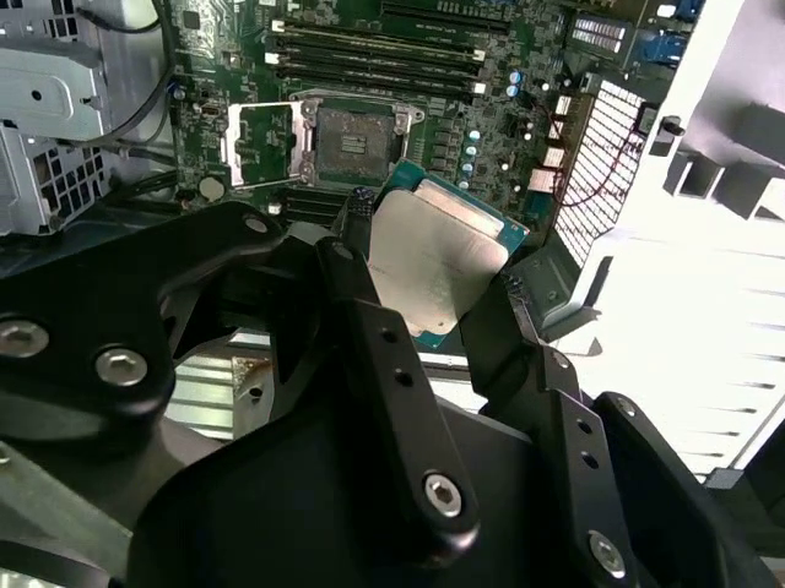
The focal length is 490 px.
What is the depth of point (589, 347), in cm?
30.6
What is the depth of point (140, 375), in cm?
6.3
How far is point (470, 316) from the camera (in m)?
0.15
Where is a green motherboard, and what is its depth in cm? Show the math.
Location: (303, 97)
Opposite edges: (174, 112), (540, 112)
Span in the image = 540 - 174 = 366 px
Physical span ≈ 27.9 cm
Depth = focal length · physical span / span in the image = 490 · 27.9 / 366 = 37.4 cm
